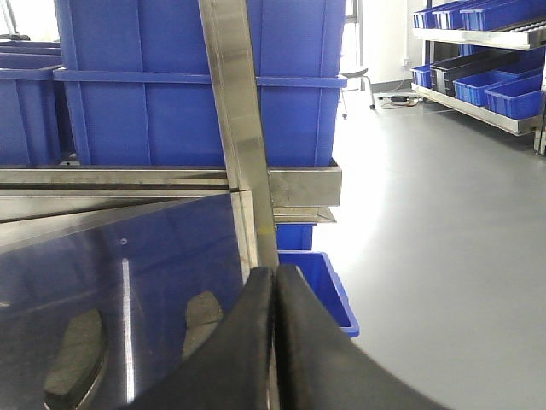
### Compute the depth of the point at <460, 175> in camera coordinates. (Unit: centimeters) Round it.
312cm

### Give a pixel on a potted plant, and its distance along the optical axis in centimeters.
No potted plant in view, so I can't say.

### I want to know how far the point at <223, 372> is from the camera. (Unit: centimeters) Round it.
7cm

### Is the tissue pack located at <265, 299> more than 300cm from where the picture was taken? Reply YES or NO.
I can't find the tissue pack in this picture.

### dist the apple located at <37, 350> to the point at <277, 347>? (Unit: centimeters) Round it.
I don't see the apple anywhere in the frame.

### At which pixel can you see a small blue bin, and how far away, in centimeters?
<320, 286>, 130cm

